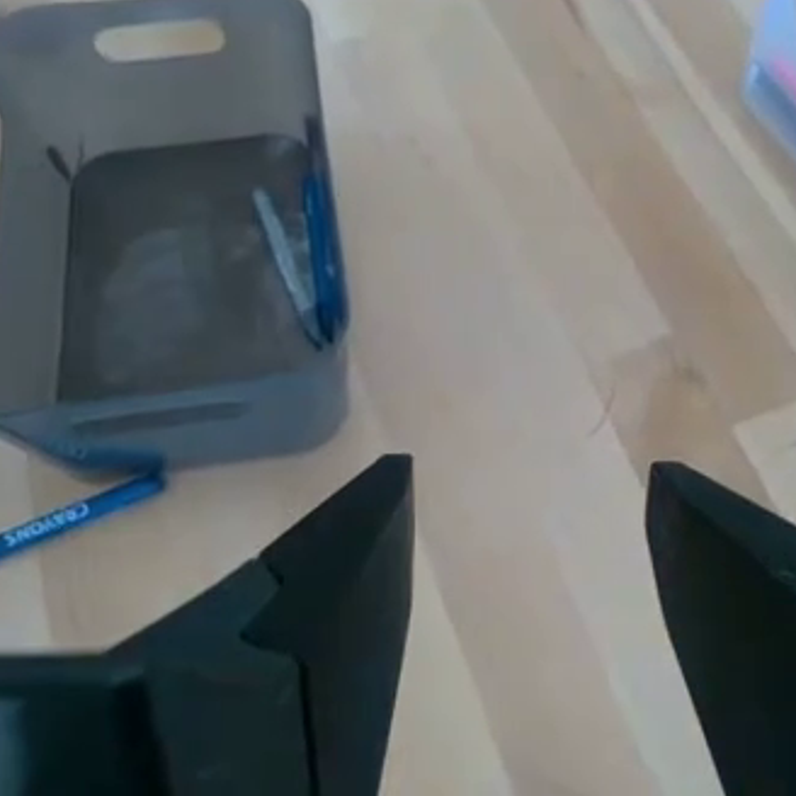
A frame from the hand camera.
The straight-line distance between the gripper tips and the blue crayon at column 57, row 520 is 10 in.
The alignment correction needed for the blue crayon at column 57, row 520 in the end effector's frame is 6 in left and 4 in down.
